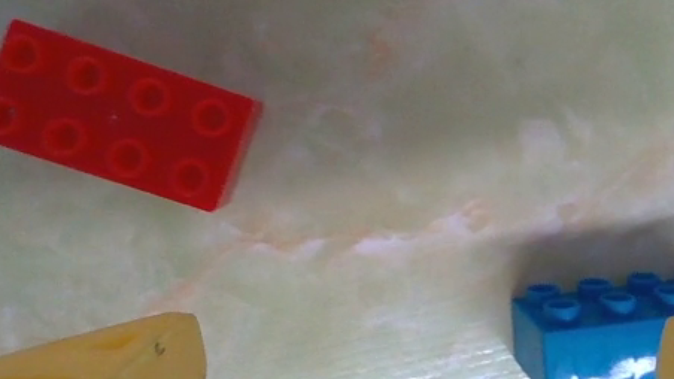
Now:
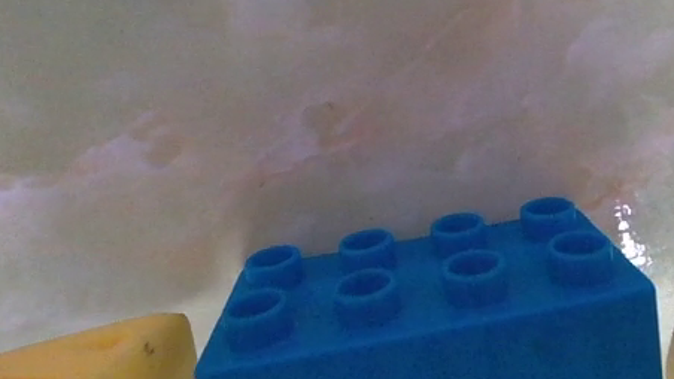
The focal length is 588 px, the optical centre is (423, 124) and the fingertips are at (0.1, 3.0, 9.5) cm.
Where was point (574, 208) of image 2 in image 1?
out of view
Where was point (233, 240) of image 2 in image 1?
[509, 280]
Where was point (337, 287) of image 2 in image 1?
[602, 299]
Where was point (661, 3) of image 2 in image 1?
out of view
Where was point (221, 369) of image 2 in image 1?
[554, 333]
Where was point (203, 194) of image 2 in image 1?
[496, 251]
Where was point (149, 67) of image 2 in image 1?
[478, 176]
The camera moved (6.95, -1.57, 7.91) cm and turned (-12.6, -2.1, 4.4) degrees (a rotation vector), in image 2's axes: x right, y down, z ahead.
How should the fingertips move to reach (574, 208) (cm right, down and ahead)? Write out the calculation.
In image 1: out of view, so can't triangulate
Depth: about 10.1 cm
Right of the camera = (x - centre x) * depth / focal length = (574 - 423) * 10.1 / 588 = 2.6 cm
Down from the camera = (y - centre y) * depth / focal length = (208 - 124) * 10.1 / 588 = 1.4 cm
From the fingertips = (right, down, depth) - fingertips = (2.6, 1.4, 10.1) - (0.1, 3.0, 9.5) = (2.5, -1.6, 0.6) cm
Between the fingers? maybe
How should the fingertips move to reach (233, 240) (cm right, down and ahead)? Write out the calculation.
In image 1: (509, 280)
Lens distortion: small
Corrected for the turn = (509, 280) rotated by (12.6, 2.1, -4.4) degrees = (535, 140)
Shift in x = 535 - 233 = 302 px
Pixels from centre = 535 - 423 = 112 px
Depth = (focal length * move right - pixels from centre * move ahead) / shift = (588 * 6.95 - 112 * 7.91) / 302 = (4086.6 - 885.92) / 302 = 3200.68 / 302 = 10.6 cm
Right of the camera = (x - centre x) * depth / focal length = (233 - 423) * 10.6 / 588 = -3.4 cm
Down from the camera = (y - centre y) * depth / focal length = (240 - 124) * 10.6 / 588 = 2.1 cm
From the fingertips = (right, down, depth) - fingertips = (-3.4, 2.1, 10.6) - (0.1, 3.0, 9.5) = (-3.5, -0.9, 1.1) cm
Between the fingers? maybe
